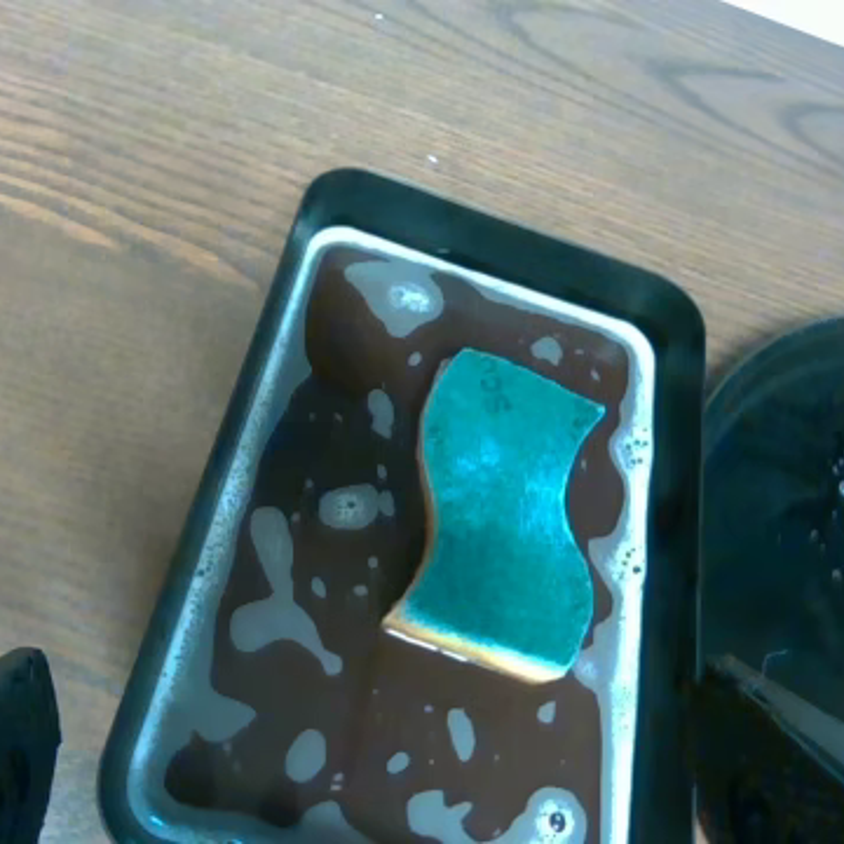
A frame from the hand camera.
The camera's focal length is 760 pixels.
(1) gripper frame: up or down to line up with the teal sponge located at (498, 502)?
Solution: down
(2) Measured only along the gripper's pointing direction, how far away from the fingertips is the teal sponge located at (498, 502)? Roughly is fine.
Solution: 17 centimeters
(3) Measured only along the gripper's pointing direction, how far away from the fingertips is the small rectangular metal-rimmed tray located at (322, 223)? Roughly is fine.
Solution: 27 centimeters
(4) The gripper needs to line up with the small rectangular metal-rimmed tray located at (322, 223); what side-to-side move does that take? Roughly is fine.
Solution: 2 centimeters to the left
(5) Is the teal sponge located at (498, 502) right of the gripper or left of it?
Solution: right
